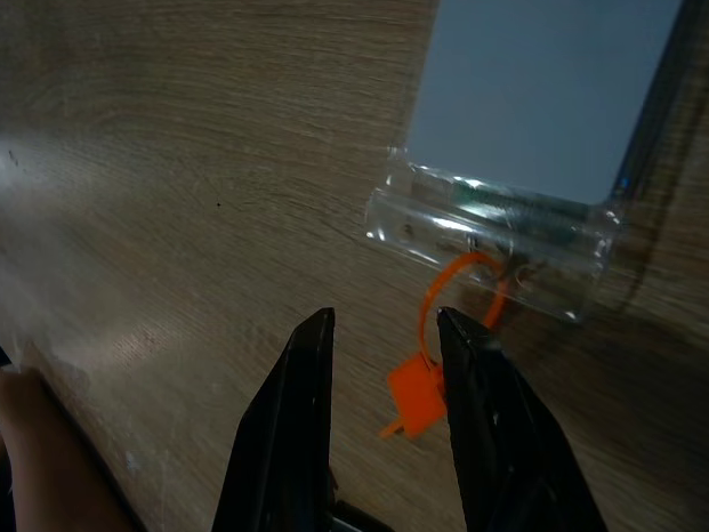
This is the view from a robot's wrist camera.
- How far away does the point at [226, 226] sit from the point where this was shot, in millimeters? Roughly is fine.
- 198 mm
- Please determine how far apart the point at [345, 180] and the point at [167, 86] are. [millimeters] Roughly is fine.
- 117 mm
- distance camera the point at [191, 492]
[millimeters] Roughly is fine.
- 273 mm
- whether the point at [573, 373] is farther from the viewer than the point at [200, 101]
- no
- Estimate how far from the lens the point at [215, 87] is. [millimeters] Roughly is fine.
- 185 mm
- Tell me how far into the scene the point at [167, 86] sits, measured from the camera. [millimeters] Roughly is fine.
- 209 mm
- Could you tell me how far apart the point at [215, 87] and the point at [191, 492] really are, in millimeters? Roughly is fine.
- 231 mm
